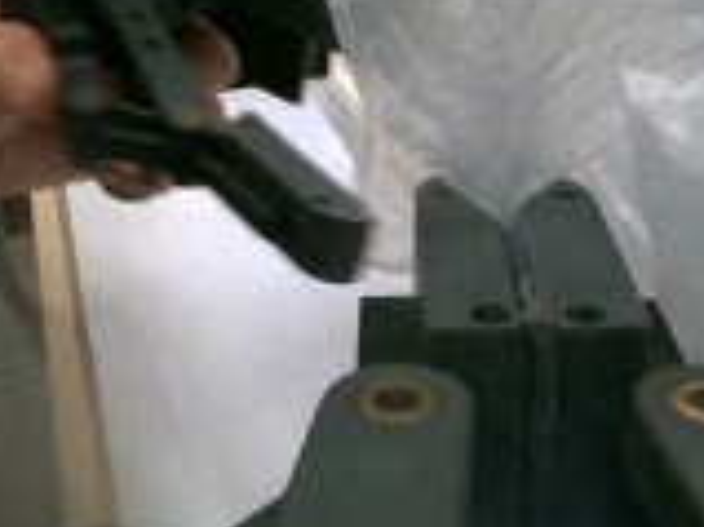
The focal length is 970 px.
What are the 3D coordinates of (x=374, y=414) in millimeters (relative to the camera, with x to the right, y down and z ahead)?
(2, 11, 71)

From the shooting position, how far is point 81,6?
0.236 metres

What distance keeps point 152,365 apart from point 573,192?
0.294 meters

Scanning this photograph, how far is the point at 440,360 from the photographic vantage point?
0.275 feet

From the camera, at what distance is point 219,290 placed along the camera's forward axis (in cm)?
42.2

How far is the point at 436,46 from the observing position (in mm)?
136

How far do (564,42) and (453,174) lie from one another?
25 mm

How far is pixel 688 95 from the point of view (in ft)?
0.405

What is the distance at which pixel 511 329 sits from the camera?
82mm

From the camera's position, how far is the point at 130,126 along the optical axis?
228mm

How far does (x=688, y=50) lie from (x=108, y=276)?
34.9cm

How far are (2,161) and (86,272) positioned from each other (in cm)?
14.2

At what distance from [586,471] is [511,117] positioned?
5.7cm

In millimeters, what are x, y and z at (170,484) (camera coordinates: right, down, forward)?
(-60, 73, 332)

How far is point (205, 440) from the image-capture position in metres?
0.349

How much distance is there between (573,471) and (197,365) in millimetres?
310

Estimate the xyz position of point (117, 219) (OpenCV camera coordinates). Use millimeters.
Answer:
(-114, -22, 478)

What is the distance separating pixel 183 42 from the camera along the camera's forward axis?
0.269 metres
